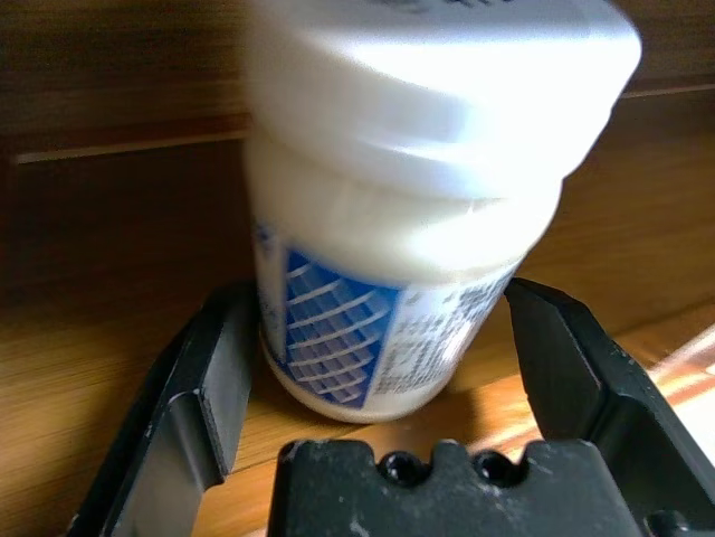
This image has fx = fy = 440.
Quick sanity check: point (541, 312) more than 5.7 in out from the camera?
No
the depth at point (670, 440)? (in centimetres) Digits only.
6.3
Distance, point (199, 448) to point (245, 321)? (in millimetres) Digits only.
27
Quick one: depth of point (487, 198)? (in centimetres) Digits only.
6.1
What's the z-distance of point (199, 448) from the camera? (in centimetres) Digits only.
7.3
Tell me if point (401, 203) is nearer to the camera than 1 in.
No
